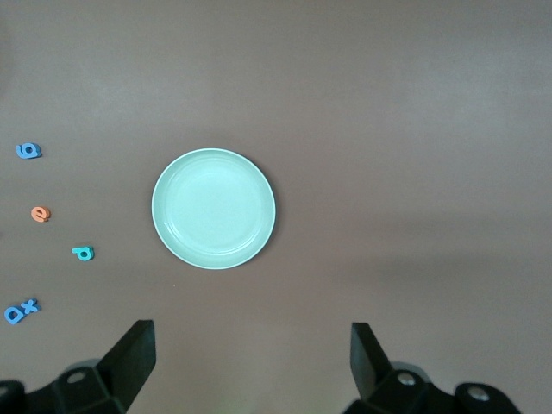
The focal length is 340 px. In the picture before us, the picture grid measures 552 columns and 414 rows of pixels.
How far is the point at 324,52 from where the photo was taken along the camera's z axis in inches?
20.14

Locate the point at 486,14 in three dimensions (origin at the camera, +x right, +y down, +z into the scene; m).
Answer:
(0.314, -0.293, 0.498)

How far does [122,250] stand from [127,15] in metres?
0.379

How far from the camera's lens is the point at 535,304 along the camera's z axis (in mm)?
586

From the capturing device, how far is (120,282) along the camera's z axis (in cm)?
59.0

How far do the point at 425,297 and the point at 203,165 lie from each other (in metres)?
0.446

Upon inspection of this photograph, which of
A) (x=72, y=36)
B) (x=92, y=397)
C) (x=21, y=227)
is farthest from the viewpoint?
(x=21, y=227)

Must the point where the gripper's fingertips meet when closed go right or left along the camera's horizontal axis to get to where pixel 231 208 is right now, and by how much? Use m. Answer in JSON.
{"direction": "left", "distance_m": 0.066}

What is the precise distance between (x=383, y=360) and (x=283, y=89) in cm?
47.4

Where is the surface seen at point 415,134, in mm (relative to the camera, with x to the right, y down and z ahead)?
(220, -119, 533)

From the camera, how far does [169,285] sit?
58.9cm

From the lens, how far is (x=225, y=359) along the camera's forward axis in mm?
617

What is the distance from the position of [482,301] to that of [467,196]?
0.637 ft

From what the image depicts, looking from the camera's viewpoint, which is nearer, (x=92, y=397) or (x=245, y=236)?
(x=92, y=397)

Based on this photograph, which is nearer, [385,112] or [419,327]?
[385,112]

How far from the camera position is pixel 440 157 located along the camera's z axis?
1.770 ft

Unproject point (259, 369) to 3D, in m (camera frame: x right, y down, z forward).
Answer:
(-0.035, 0.301, 0.620)

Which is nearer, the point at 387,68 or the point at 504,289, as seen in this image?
the point at 387,68

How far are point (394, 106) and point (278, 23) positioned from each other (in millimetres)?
221

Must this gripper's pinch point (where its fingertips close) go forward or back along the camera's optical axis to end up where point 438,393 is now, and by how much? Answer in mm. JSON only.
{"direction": "back", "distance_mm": 59}

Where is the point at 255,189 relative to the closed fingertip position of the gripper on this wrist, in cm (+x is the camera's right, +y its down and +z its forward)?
(-2.6, -9.1, 38.1)

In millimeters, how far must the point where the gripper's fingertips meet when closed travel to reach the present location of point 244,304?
447

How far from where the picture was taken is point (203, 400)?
0.636 meters

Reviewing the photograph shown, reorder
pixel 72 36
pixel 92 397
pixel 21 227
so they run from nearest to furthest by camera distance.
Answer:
pixel 92 397 < pixel 72 36 < pixel 21 227

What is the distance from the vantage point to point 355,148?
0.539 metres

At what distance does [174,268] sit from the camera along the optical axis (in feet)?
1.914

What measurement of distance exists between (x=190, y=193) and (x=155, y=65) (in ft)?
0.681
